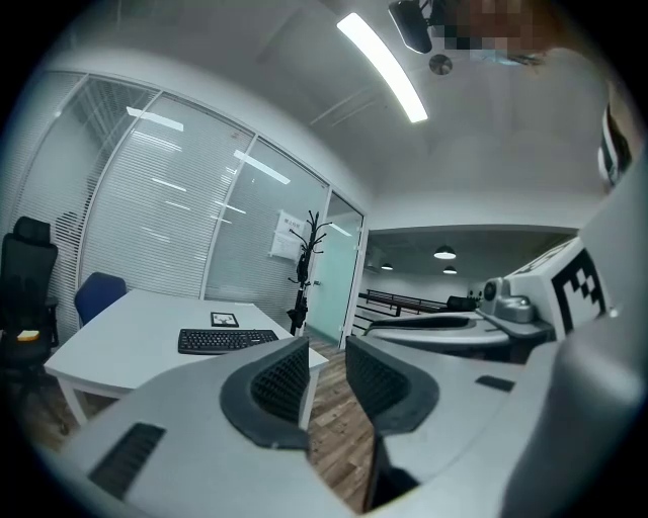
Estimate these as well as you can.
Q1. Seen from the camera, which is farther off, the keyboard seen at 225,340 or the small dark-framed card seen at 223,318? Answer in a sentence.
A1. Comparing the small dark-framed card seen at 223,318 and the keyboard seen at 225,340, the more distant object is the small dark-framed card.

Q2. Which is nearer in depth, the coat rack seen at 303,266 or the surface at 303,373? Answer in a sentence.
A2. Of the coat rack seen at 303,266 and the surface at 303,373, the lower depth value goes to the surface at 303,373.

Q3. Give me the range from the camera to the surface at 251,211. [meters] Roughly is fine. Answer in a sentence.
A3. From the lens, the surface at 251,211 is about 1.3 m away.

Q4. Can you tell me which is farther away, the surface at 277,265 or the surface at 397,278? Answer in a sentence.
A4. Of the surface at 277,265 and the surface at 397,278, the more remote from the camera is the surface at 397,278.

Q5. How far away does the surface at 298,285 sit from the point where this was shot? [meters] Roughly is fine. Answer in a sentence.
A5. Seen from the camera, the surface at 298,285 lies at a depth of 1.7 m.

